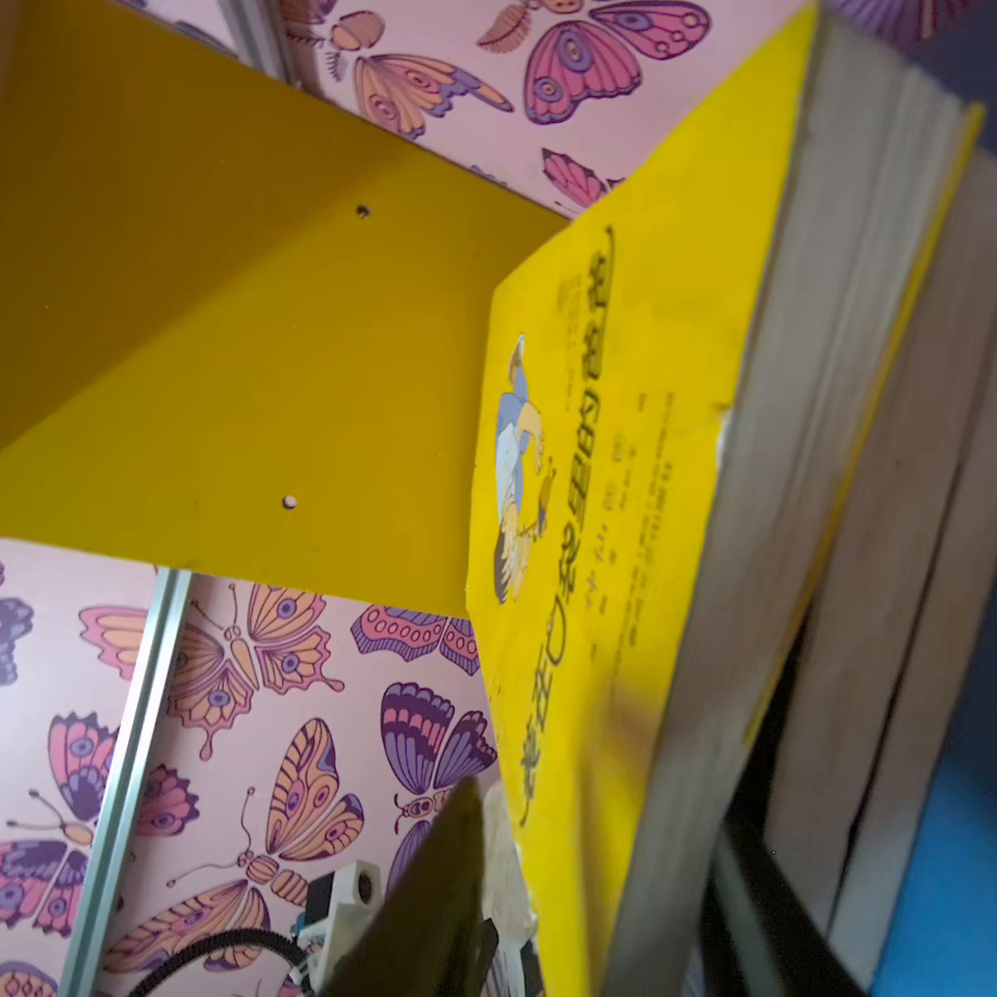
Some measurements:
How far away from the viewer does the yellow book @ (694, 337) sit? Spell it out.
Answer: seven centimetres
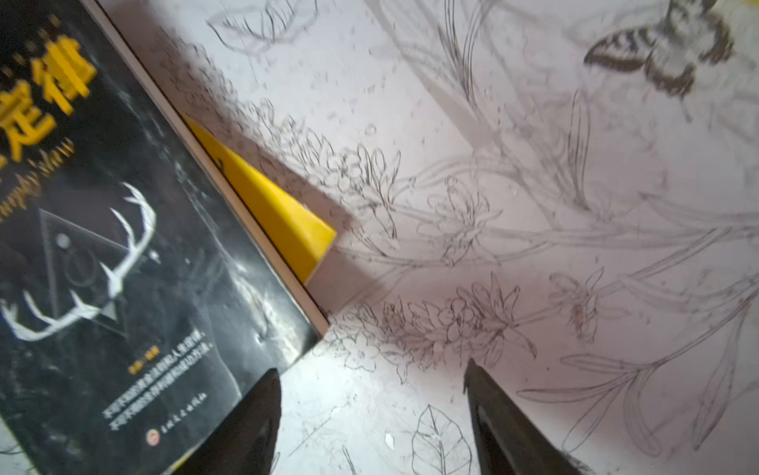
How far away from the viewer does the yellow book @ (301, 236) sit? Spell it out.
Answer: fourteen centimetres
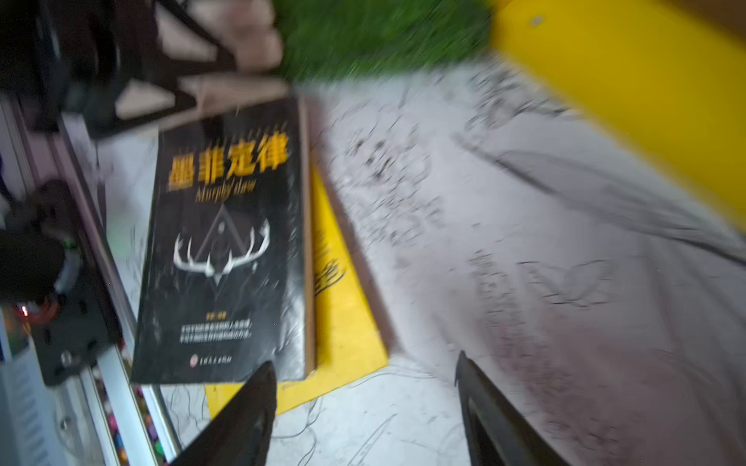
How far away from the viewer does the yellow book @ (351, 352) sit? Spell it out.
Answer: nineteen centimetres
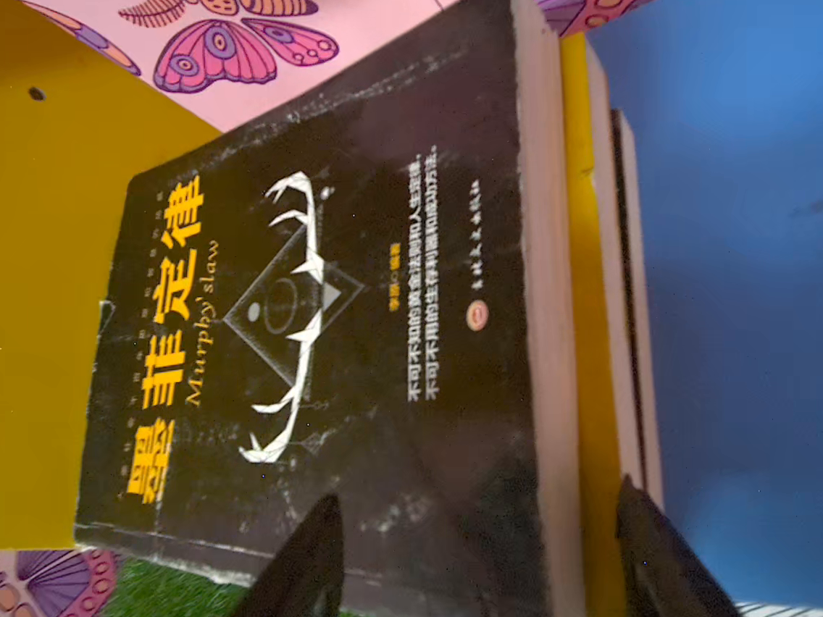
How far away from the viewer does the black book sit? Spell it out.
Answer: fourteen centimetres
